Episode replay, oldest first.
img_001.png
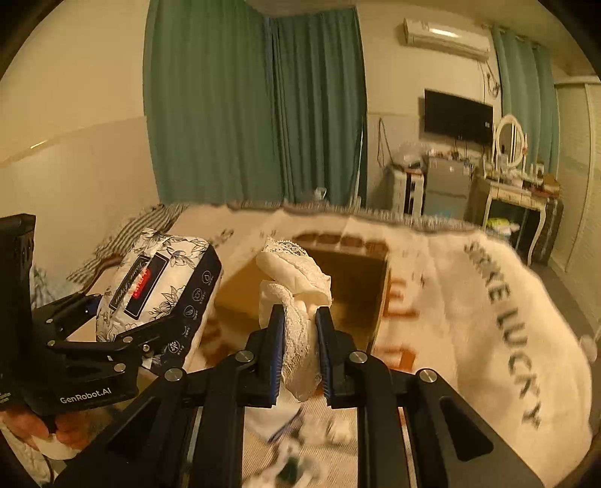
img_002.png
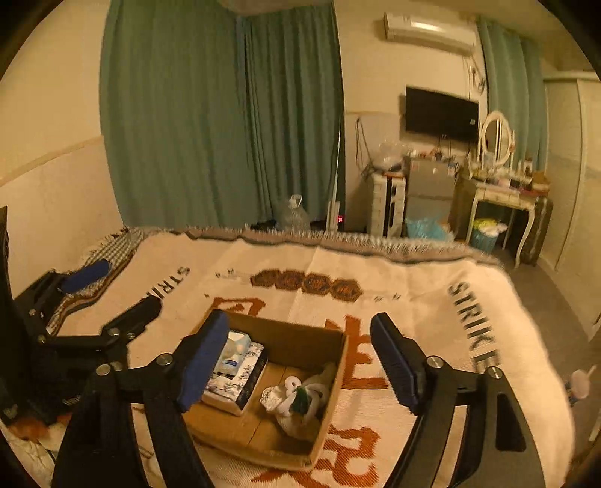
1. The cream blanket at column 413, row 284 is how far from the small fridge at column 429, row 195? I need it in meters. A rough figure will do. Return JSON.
{"estimate_m": 1.4}
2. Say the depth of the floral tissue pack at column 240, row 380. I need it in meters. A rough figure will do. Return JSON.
{"estimate_m": 0.3}
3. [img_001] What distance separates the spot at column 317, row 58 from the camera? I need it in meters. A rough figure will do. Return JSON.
{"estimate_m": 1.7}
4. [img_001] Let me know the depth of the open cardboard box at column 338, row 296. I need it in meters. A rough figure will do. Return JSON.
{"estimate_m": 0.4}
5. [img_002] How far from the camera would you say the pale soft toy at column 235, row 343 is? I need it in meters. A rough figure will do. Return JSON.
{"estimate_m": 0.3}
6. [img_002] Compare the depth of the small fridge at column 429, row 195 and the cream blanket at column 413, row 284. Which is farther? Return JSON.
{"estimate": "small fridge"}
